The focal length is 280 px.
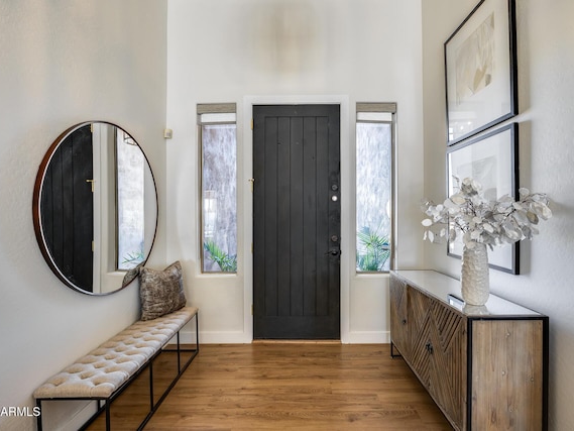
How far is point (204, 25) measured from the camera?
2.86 meters

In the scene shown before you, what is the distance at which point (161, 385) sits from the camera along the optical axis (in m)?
2.16

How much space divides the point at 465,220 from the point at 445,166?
3.64ft

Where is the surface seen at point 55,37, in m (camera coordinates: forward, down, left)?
(1.63, -1.02, 1.33)

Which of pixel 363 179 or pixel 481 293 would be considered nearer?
pixel 481 293

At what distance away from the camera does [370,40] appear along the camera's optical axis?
110 inches

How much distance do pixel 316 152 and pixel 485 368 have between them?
2125mm

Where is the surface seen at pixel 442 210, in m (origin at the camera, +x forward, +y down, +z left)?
(1.54, -0.03, -0.86)

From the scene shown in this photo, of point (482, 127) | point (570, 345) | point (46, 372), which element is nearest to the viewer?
point (570, 345)

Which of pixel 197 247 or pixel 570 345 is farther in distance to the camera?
pixel 197 247

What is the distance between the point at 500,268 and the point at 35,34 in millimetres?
2902

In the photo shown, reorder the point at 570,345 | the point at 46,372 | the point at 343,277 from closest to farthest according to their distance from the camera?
the point at 570,345
the point at 46,372
the point at 343,277

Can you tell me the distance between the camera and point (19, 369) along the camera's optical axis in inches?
54.7

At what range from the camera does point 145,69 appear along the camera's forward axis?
100.0 inches

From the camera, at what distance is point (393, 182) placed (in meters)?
2.85

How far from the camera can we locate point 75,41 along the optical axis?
5.80 feet

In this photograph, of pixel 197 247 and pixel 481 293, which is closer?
pixel 481 293

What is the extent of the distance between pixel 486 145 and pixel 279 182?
1722 mm

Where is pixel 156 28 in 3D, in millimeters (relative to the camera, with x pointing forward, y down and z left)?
(2706, -1789, 1246)

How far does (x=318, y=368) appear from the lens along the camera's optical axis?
235 cm

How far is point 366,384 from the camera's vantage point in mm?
2141

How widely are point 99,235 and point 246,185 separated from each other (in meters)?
1.35

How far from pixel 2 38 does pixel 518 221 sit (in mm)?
2574
